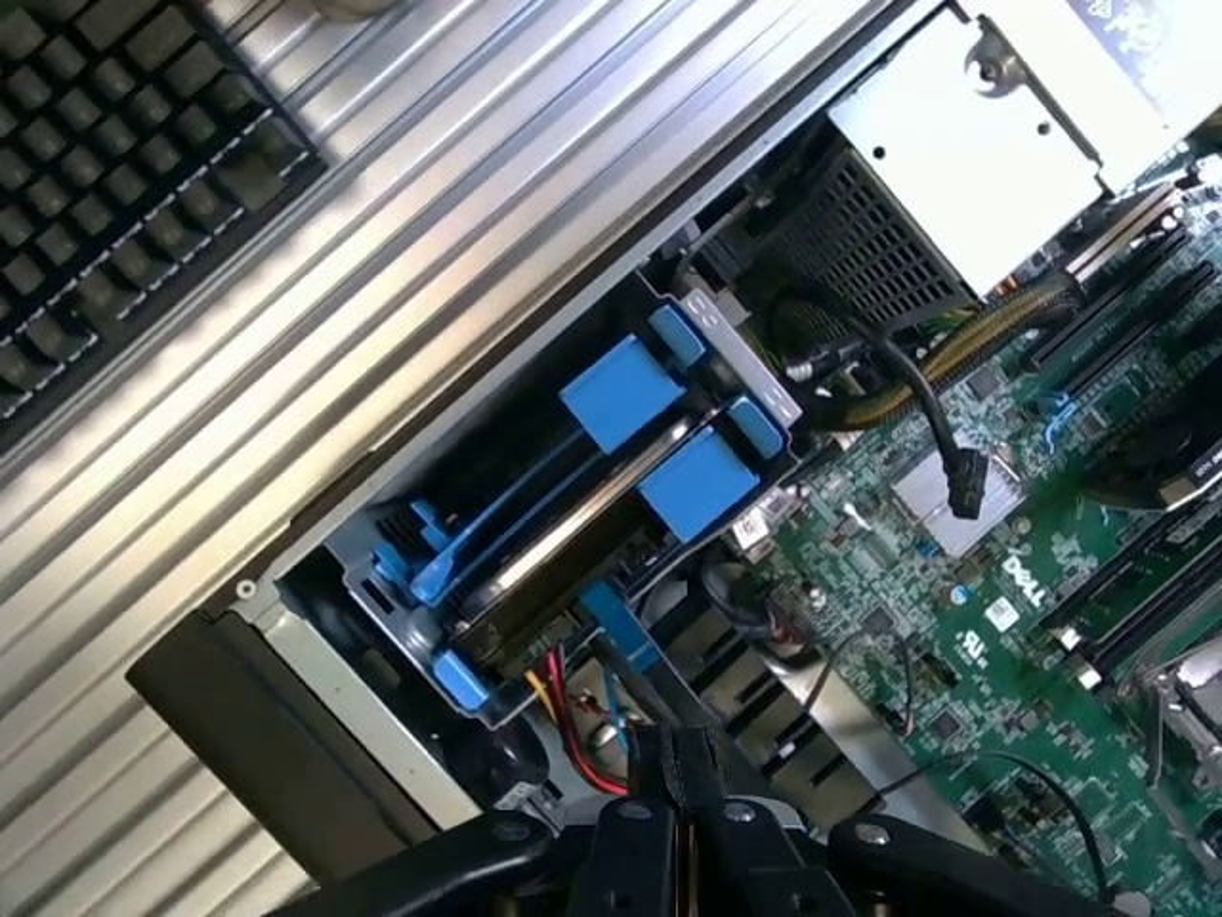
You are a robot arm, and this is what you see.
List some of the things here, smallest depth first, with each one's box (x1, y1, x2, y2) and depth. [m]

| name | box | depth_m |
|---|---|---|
| black power connector cable | [779, 283, 989, 520] | 0.261 |
| black keyboard | [0, 0, 325, 455] | 0.314 |
| green motherboard | [754, 285, 1222, 917] | 0.348 |

